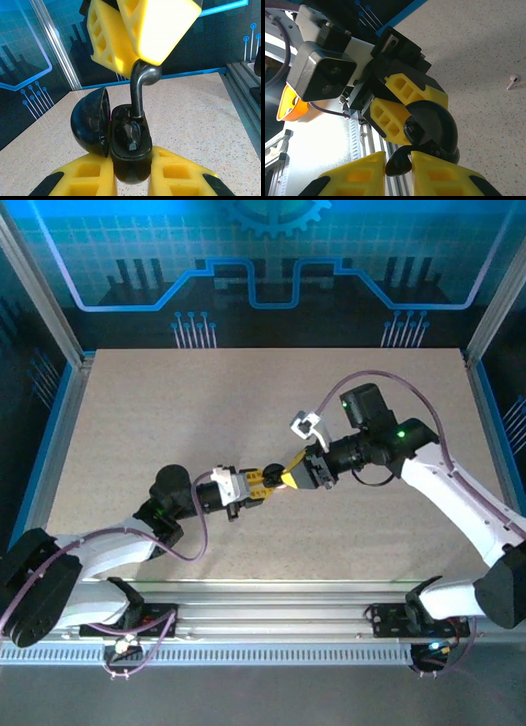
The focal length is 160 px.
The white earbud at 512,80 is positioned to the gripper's right.
